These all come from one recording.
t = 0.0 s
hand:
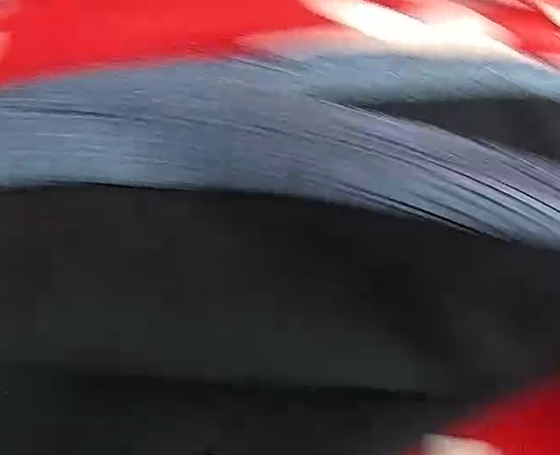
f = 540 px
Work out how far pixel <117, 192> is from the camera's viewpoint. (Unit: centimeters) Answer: The camera is 17.8 centimeters from pixel <117, 192>.
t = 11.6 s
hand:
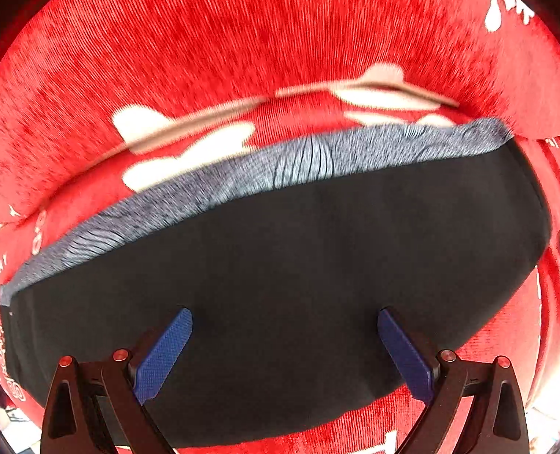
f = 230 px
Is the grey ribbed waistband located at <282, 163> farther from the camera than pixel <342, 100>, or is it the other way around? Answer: It's pixel <342, 100>.
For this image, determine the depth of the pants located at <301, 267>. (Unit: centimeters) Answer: About 12.6 centimeters from the camera.
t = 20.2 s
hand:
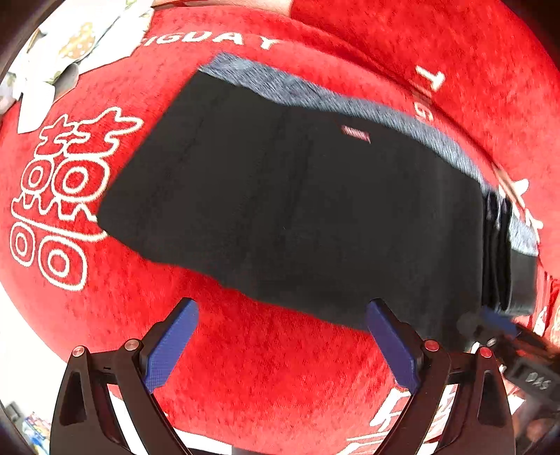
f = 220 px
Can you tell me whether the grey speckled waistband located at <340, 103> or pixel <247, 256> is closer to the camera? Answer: Pixel <247, 256>, by the look of it.
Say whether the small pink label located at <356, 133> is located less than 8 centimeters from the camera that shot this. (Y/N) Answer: N
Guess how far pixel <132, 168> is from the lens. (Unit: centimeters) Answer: Roughly 14.5 centimeters from the viewpoint.
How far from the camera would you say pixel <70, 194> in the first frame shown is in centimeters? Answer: 17.4 centimeters from the camera.
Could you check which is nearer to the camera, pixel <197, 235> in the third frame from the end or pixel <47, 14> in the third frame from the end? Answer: That would be pixel <197, 235> in the third frame from the end.
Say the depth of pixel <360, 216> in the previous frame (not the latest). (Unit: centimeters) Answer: 13.4 centimeters or so.
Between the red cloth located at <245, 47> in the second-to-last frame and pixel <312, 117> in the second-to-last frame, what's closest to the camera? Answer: The red cloth located at <245, 47> in the second-to-last frame sits closer.
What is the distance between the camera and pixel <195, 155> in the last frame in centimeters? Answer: Roughly 15.3 centimeters.
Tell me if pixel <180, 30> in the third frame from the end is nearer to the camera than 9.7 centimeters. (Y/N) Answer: N
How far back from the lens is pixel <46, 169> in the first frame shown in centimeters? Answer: Somewhere near 17.4 centimeters.
